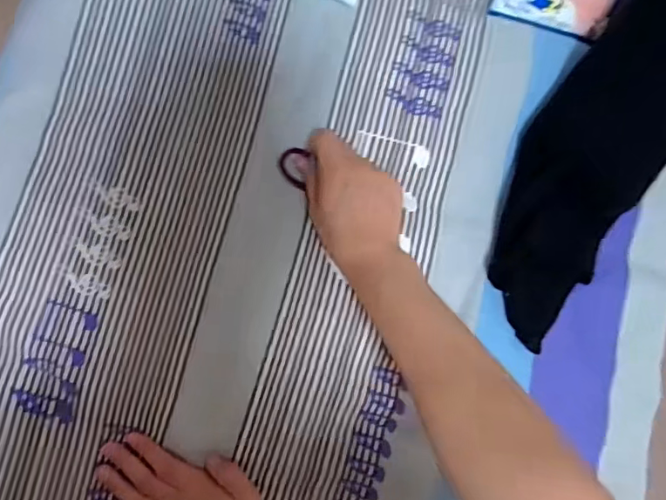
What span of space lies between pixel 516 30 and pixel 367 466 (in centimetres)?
41.7

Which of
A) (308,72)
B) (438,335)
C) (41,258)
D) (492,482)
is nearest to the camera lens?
(492,482)

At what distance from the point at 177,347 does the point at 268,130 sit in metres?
0.204

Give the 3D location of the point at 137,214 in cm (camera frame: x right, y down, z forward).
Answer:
(-16.7, -3.0, 42.1)

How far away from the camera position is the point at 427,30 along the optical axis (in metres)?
0.479

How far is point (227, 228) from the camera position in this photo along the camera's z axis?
43.4cm

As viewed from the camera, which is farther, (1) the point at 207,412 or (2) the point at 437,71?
(2) the point at 437,71

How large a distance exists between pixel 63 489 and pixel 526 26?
58.6 centimetres

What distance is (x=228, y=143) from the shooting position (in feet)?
1.449

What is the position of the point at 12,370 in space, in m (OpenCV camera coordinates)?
(-0.263, 0.099, 0.399)

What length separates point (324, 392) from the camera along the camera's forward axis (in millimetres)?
445

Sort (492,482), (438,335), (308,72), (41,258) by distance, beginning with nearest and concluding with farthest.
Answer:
(492,482) < (438,335) < (41,258) < (308,72)

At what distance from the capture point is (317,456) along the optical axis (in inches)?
17.65

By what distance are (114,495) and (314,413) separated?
0.183 m

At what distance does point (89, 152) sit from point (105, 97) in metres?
0.051

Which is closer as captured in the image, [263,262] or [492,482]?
[492,482]

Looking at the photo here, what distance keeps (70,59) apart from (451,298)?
1.274 ft

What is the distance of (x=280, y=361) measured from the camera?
43.8 cm

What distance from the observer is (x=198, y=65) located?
445 mm

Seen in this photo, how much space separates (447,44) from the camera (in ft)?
1.579

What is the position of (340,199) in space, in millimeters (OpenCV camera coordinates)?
(5, -41, 412)

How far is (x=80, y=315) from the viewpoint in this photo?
1.334 ft
